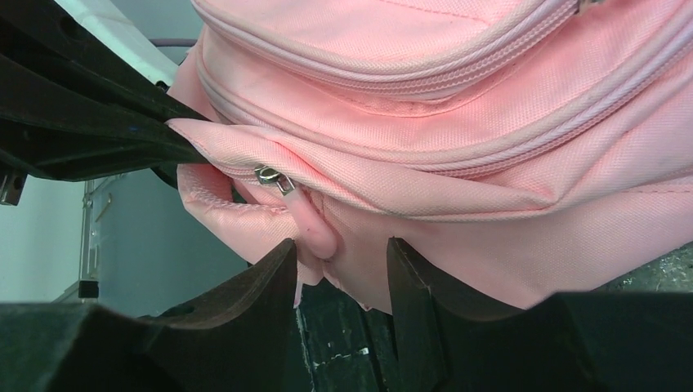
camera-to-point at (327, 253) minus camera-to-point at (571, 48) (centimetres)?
4.0 centimetres
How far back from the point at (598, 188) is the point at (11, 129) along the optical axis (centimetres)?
3.6 centimetres
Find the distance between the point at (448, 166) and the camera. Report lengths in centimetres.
11.5 centimetres
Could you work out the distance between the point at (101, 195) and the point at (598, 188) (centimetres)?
81.0 centimetres
